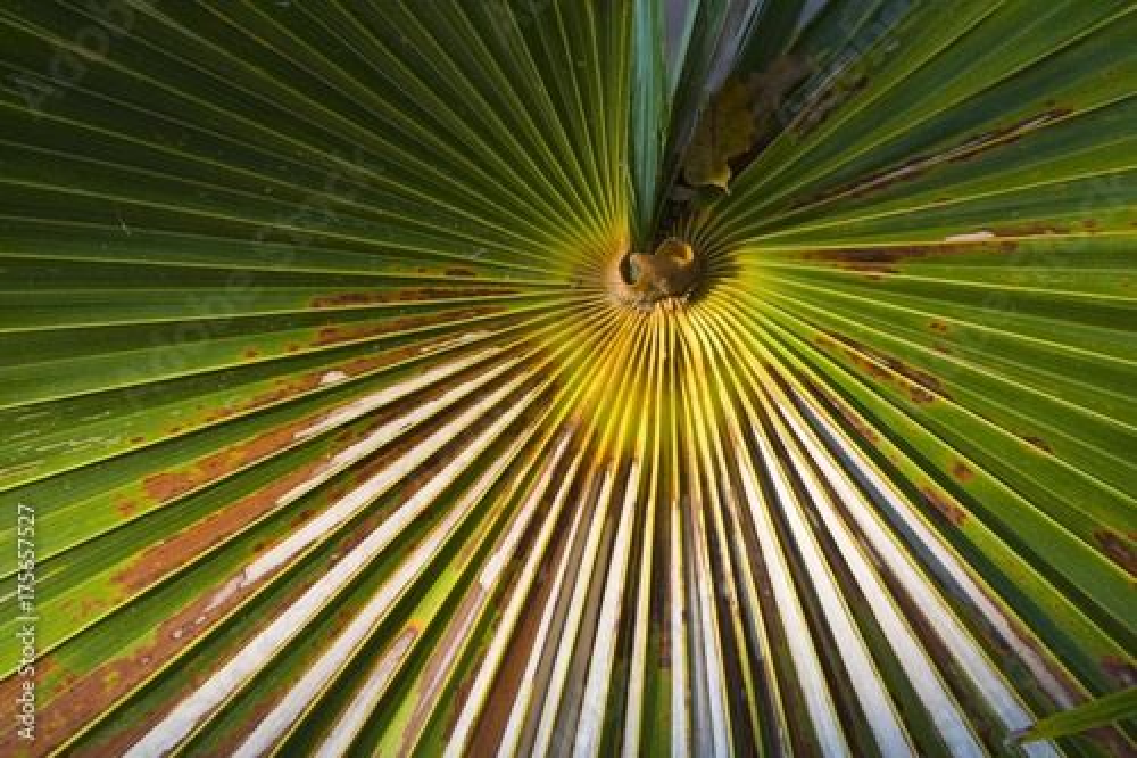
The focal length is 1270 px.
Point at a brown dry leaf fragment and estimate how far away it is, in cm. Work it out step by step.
Position in the image: (719, 137)
Opposite edges: (699, 185), (740, 83)
Apparent size = √((740 - 699)² + (185 - 83)²) = 110 px
True size ≈ 6.5 cm
Depth = focal length · true size / apparent size = 1270 · 6.5 / 110 = 75.0 cm
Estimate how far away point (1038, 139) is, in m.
0.687
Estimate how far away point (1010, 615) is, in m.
0.724
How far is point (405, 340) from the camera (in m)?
0.788
